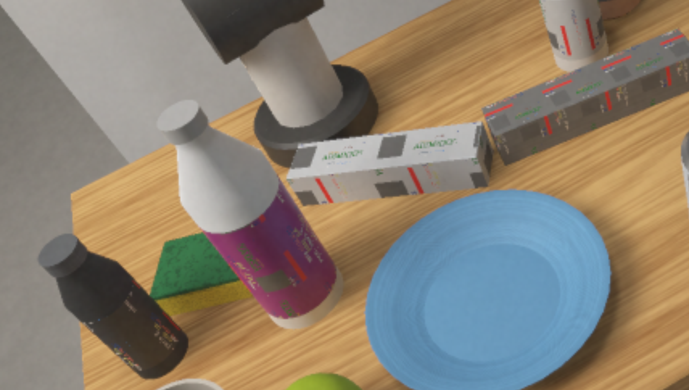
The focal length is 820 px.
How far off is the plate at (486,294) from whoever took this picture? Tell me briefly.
About 24.3 inches from the camera.
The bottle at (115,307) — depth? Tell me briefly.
Looks like 25.4 inches.
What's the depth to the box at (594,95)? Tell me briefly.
About 26.3 inches from the camera.
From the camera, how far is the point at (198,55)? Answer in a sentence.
Its depth is about 47.2 inches.
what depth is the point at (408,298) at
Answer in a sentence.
I'd say 25.2 inches.
